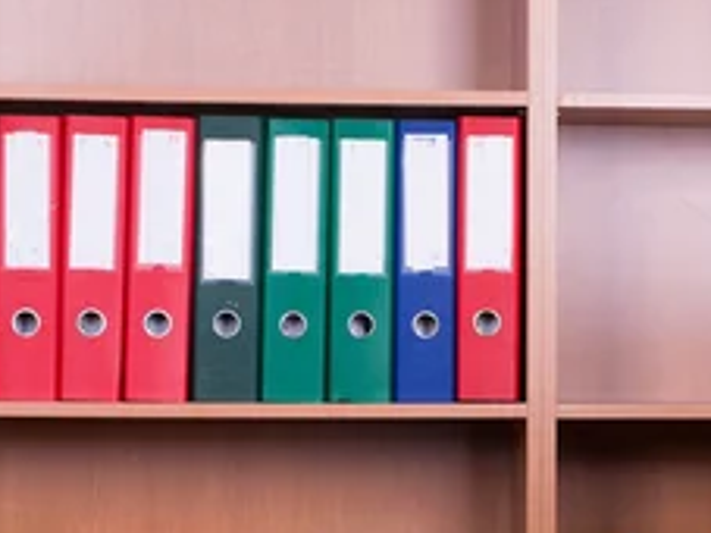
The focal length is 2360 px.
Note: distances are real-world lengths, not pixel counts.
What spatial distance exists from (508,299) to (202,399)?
0.39 m

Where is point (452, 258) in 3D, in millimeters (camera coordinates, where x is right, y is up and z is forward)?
(116, 9, 2827)

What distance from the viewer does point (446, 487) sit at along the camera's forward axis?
308cm

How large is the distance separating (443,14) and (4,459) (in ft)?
2.67

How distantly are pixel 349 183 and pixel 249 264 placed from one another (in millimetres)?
154

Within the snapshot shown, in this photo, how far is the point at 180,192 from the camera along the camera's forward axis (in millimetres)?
2821

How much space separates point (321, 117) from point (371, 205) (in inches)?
5.9

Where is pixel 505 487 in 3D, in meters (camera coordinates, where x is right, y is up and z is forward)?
(0.20, -0.29, 3.08)

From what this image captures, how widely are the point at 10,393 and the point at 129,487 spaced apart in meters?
0.32

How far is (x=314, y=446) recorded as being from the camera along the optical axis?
3.08 meters

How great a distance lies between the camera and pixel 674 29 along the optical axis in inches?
123

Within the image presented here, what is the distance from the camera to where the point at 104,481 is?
308cm

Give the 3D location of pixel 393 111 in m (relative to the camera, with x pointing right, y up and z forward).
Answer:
(0.05, 0.19, 2.92)

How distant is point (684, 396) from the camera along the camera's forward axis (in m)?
3.09

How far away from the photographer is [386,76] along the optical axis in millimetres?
3091

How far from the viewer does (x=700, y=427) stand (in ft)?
10.2

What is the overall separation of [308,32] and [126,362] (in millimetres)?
539

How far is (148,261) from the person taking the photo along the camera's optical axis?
9.24 feet
